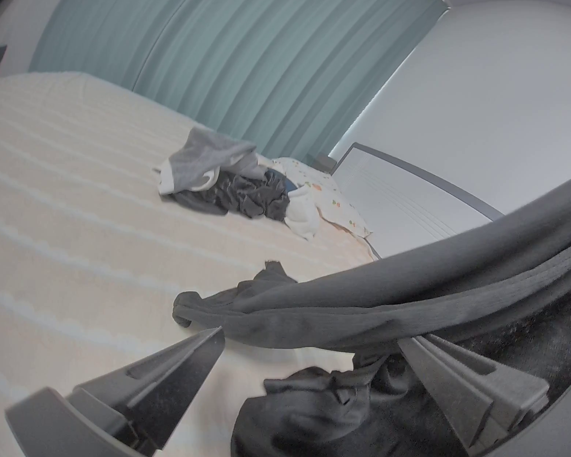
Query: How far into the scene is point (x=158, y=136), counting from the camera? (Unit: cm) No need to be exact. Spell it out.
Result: Fifty-four centimetres
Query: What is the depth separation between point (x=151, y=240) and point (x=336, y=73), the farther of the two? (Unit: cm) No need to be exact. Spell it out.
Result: One hundred three centimetres
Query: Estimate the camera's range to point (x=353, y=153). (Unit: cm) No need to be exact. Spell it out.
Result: One hundred twenty-four centimetres
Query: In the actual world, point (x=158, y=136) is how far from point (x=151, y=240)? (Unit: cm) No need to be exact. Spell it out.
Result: Forty-nine centimetres
